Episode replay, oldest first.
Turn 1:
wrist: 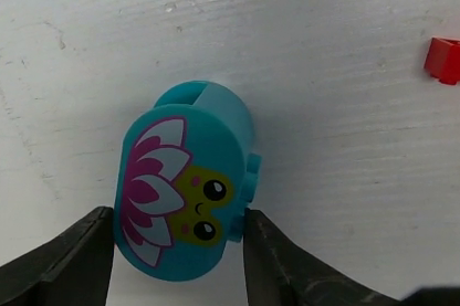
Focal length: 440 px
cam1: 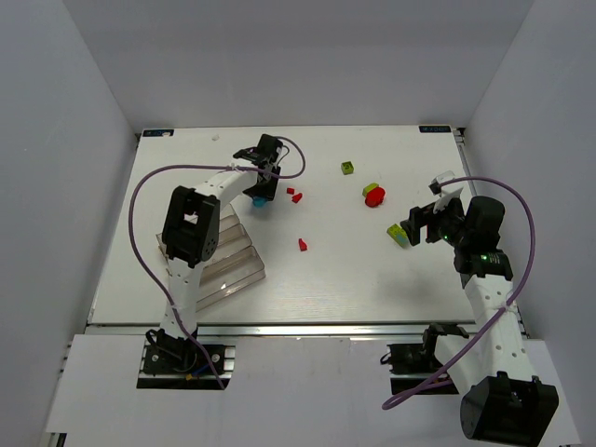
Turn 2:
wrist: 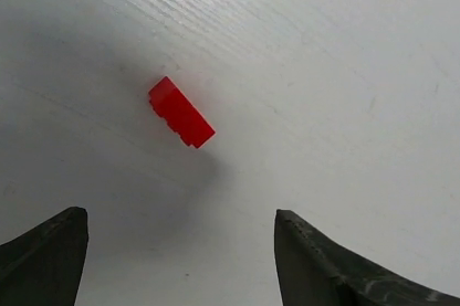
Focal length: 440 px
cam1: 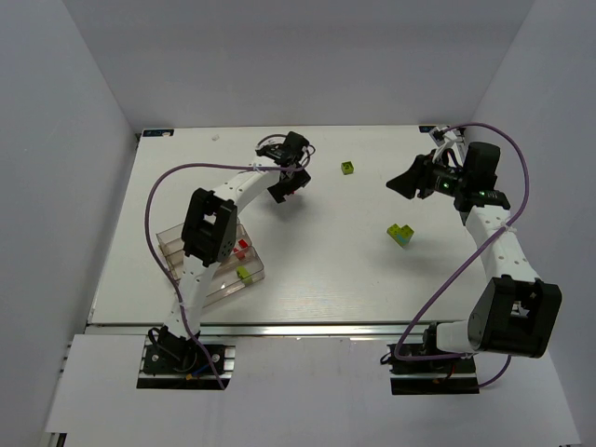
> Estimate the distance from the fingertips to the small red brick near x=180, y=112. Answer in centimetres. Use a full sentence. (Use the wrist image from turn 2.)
The gap between the jaw tips and the small red brick near x=180, y=112 is about 3.7 cm.
